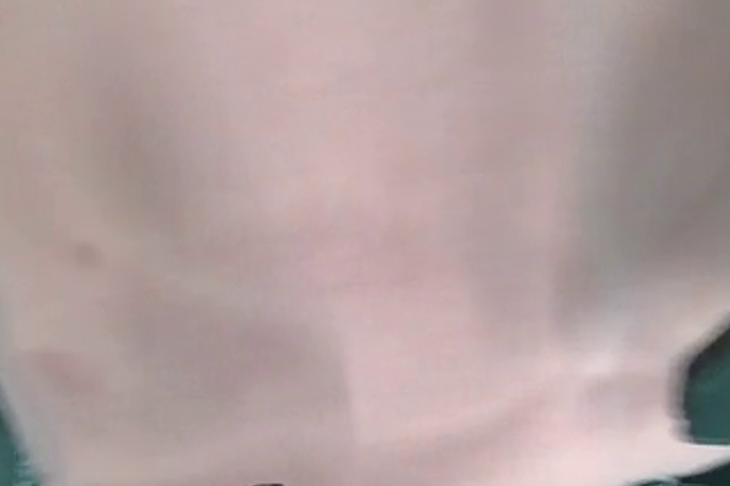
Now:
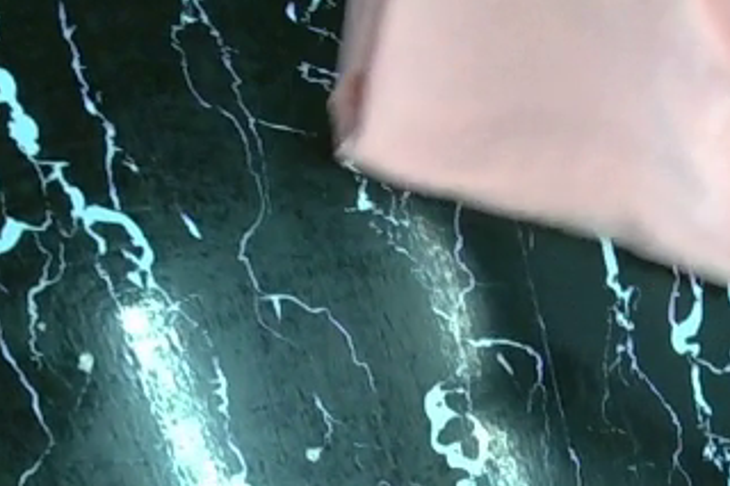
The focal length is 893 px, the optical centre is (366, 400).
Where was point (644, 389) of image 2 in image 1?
out of view
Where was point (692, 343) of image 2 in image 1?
out of view
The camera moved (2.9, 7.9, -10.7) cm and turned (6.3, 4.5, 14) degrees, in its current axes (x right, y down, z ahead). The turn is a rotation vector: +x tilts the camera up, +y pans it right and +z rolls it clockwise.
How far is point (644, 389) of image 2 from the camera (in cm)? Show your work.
Same point in image 1: out of view, so can't triangulate
Depth ≈ 40.4 cm
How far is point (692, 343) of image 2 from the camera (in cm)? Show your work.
Same point in image 1: out of view, so can't triangulate
Depth ≈ 41.3 cm
